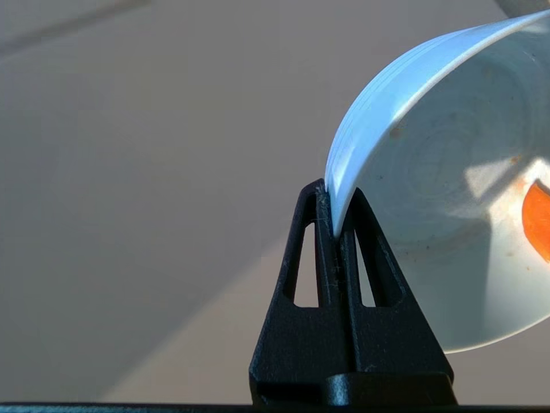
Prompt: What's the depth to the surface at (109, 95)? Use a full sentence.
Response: From the viewpoint of this photo, the surface at (109, 95) is 27.6 centimeters away.

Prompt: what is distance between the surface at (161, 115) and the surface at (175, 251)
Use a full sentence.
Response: The direct distance between the surface at (161, 115) and the surface at (175, 251) works out to 10.2 centimeters.

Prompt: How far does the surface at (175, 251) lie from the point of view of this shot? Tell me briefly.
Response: The surface at (175, 251) is at a depth of 24.8 centimeters.

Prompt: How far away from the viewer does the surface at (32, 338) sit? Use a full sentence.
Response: The z-distance from the camera to the surface at (32, 338) is 21.5 centimeters.

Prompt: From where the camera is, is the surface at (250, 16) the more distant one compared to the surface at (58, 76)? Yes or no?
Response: yes

